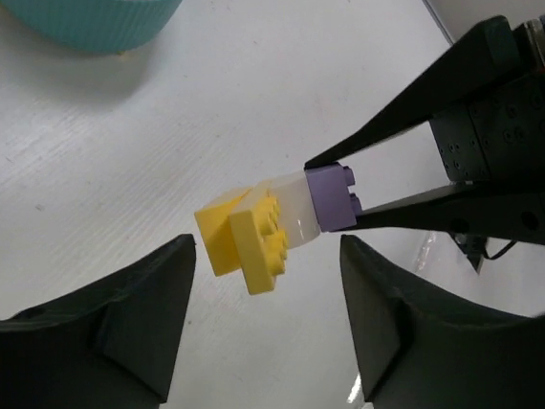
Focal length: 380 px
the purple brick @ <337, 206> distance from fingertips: 5.7 cm.
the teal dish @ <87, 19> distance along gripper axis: 16.7 cm.
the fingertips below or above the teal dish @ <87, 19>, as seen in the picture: Below.
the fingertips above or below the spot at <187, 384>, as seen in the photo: Above.
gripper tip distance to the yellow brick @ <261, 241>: 1.4 cm.
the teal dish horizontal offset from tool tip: 12.1 cm to the left.
